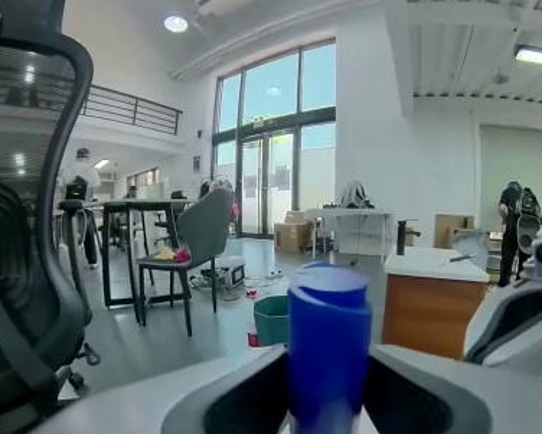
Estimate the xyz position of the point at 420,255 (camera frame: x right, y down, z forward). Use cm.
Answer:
(74.4, 18.8, 91.4)

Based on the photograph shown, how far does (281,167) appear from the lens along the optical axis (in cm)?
467.8

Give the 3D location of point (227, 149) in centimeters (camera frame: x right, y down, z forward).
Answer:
(-111.5, -168.3, 545.8)

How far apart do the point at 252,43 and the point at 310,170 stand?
11.466 ft

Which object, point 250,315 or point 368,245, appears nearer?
point 250,315

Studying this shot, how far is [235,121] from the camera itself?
17.364 ft

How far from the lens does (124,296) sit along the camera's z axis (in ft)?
5.385

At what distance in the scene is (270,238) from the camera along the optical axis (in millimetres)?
4829

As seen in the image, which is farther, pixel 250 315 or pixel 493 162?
pixel 493 162

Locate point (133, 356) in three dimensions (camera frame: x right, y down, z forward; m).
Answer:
(-0.721, 0.664, 0.913)

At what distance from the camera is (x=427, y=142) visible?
9.164 ft

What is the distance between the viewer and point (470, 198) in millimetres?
2442

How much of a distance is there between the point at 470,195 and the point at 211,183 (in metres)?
5.092

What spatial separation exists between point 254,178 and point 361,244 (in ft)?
9.468

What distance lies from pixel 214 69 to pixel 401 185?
5.455 metres

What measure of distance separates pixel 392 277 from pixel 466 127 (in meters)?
3.453

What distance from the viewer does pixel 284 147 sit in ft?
15.200

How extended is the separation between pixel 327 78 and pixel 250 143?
7.301ft

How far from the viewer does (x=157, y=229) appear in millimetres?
4836

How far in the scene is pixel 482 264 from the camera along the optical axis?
197.1 centimetres

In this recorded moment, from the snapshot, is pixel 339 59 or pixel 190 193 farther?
pixel 190 193

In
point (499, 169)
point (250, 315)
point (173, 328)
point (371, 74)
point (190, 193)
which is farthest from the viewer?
point (190, 193)

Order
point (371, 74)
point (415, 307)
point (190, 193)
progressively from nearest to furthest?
point (415, 307) < point (371, 74) < point (190, 193)
